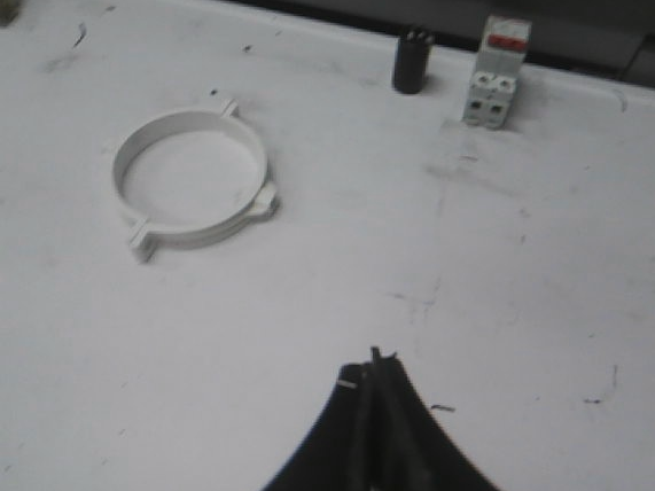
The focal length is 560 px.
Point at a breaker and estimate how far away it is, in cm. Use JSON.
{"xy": [500, 56], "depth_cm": 45.4}
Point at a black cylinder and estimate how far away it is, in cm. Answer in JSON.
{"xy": [416, 39], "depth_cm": 47.8}
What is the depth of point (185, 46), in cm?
53.9
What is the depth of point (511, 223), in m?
0.444
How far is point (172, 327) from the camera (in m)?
0.380
